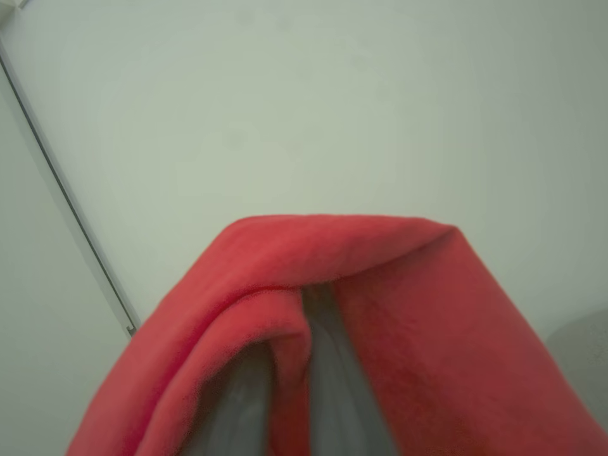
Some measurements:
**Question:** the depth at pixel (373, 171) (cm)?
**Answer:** Estimated at 51.1 centimeters.

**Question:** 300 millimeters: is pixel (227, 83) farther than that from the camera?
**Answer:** yes

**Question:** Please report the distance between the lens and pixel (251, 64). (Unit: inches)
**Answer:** It's about 21.2 inches away.

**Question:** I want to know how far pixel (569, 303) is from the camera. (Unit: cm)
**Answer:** That's 44.7 centimeters.

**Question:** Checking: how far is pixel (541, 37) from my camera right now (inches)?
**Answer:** 15.2 inches.

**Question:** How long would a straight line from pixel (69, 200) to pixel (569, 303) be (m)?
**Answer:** It comes to 1.073 meters.

